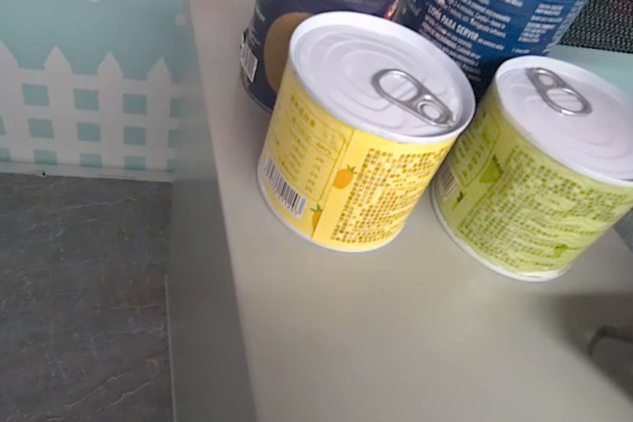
- Is the short yellow can at column 371, row 111's width bigger than 3 cm? True or false?
- True.
- How long is the short yellow can at column 371, row 111 in actual size, in cm?
- ~9.7 cm.
